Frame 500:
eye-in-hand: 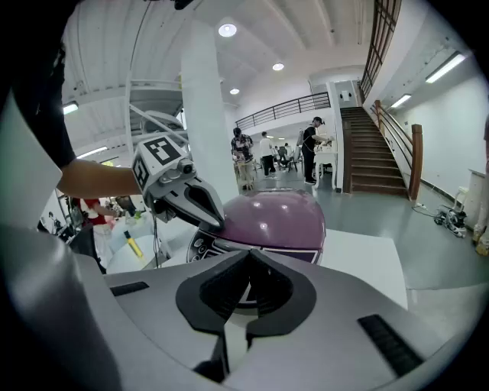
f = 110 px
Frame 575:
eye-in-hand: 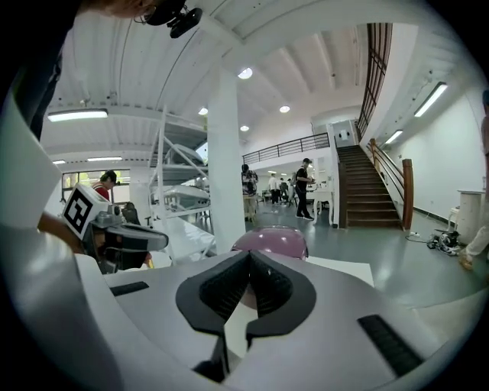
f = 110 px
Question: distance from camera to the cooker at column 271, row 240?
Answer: roughly 0.38 meters

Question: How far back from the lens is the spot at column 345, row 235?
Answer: roughly 1.66 meters

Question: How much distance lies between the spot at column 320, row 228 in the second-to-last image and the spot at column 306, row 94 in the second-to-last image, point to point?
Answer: roughly 7.37 meters

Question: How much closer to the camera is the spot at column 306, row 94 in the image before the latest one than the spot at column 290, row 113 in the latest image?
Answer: 1.68 meters

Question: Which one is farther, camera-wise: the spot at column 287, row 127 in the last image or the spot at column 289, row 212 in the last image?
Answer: the spot at column 287, row 127 in the last image

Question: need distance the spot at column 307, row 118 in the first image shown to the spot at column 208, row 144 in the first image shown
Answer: roughly 6.16 meters

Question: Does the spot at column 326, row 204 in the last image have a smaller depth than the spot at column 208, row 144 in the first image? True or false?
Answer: false

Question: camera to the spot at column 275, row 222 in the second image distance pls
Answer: roughly 2.97 meters

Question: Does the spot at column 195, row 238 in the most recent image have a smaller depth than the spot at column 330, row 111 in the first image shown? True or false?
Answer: true

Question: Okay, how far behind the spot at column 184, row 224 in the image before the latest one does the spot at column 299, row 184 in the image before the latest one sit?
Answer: roughly 1.81 meters

